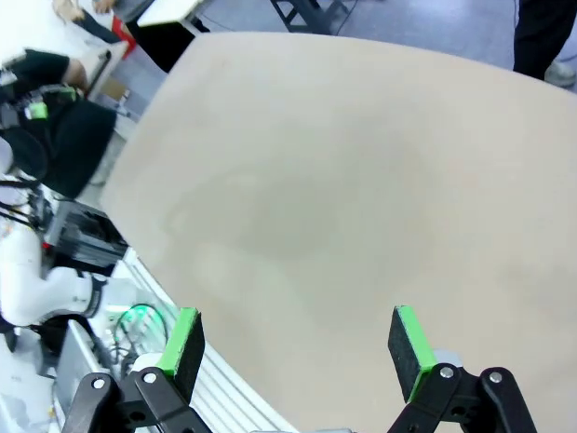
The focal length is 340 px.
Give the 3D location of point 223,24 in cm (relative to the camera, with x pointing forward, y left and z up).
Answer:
(272.9, 59.2, 177.2)

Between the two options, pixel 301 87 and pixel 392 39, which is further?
pixel 392 39

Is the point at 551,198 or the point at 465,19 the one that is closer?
the point at 551,198

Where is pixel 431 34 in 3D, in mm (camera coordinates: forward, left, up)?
(1536, -775, 990)

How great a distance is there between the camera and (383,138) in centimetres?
47.2

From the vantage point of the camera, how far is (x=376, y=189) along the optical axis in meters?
0.45

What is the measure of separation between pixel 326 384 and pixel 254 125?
1.537ft

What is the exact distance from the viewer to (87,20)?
3.56 m

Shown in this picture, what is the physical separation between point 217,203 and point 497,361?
1.696 feet

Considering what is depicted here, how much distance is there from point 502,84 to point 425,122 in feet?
0.45

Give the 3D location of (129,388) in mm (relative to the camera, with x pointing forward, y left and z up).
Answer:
(89, 51, -55)

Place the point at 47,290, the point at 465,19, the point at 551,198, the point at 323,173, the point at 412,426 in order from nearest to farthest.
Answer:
the point at 412,426, the point at 551,198, the point at 323,173, the point at 47,290, the point at 465,19

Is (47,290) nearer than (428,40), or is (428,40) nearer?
(47,290)

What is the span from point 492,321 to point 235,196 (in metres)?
0.45

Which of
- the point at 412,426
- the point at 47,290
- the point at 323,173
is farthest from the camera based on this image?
the point at 47,290

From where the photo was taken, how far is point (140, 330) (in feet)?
2.76

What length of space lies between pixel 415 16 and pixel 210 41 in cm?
140.2

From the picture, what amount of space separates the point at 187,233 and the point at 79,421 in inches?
23.01

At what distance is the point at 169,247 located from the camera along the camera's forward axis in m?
0.66

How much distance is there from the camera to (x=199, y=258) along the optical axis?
597 millimetres

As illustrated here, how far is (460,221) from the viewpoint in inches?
14.85

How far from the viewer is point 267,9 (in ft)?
8.00

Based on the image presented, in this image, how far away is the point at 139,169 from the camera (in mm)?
827
